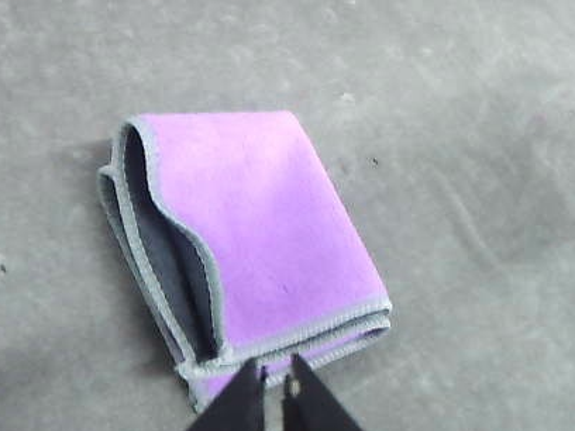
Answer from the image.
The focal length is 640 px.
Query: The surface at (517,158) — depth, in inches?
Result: 17 in.
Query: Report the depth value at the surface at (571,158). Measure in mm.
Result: 459 mm.
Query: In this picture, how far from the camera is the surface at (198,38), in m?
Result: 0.38 m.
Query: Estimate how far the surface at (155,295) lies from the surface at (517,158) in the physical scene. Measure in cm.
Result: 28 cm.
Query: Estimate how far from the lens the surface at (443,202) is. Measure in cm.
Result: 39 cm.
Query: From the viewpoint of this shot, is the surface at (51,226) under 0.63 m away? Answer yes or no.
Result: Yes.
